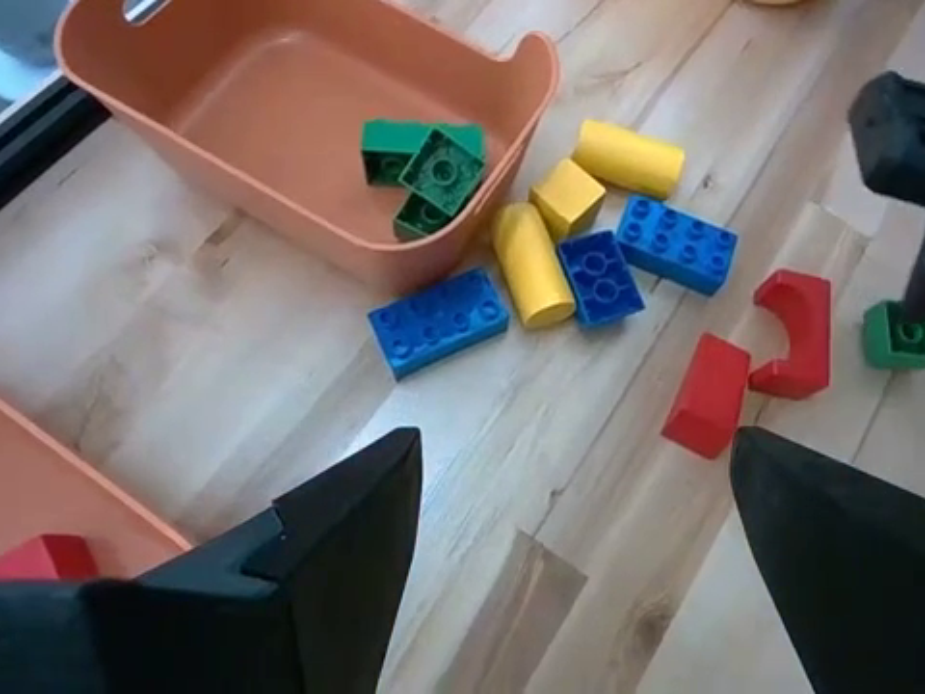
Query: From the camera's view, to which side is the gripper displaced from the red block at (31, 558), left or right?
Result: right
Query: If this photo were rotated 360 degrees, which side would the small orange bin at (187, 116) be on, left or right?
Result: left
Query: Would the red block at (31, 558) survive a crop that discards everything to the left of the gripper?
Result: no
